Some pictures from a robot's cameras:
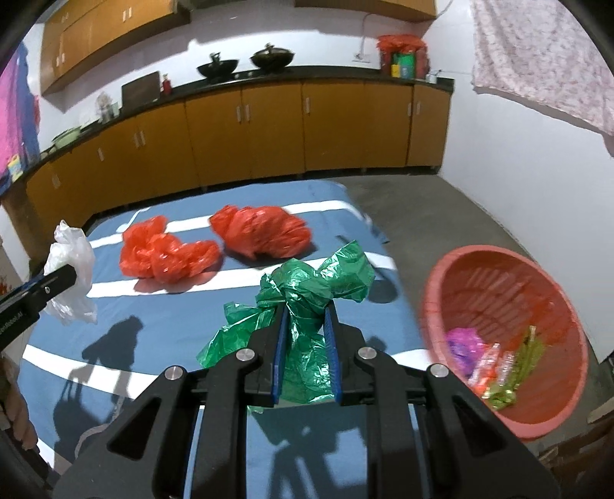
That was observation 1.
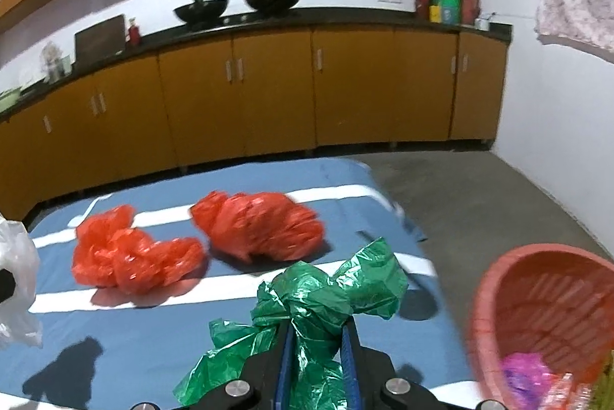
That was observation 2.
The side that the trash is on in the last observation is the right.
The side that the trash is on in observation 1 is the right.
